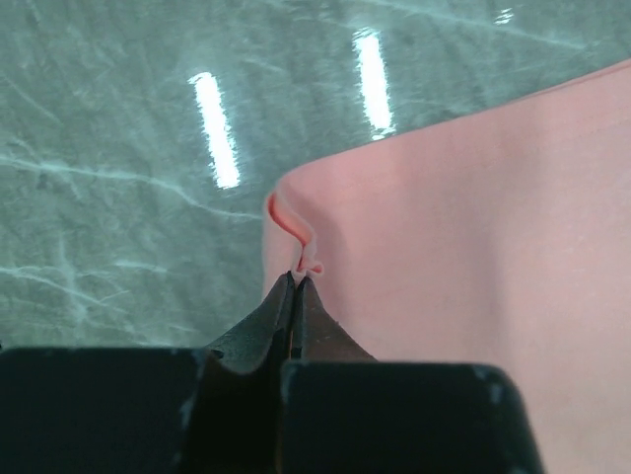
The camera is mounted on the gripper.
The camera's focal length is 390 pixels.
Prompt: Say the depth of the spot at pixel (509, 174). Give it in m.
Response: Depth: 0.179 metres.

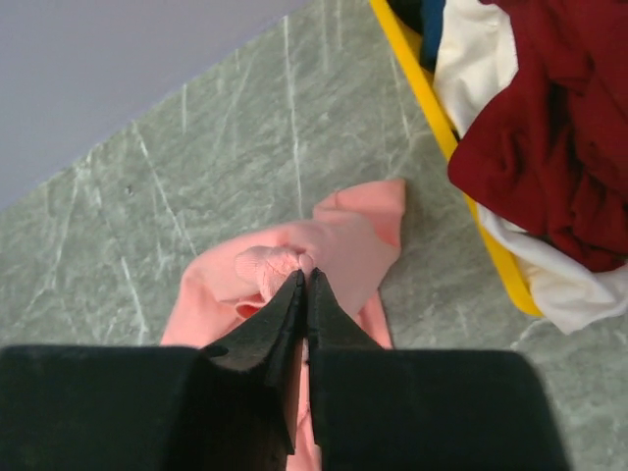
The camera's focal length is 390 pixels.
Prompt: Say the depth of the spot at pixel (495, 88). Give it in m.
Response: Depth: 0.293 metres.

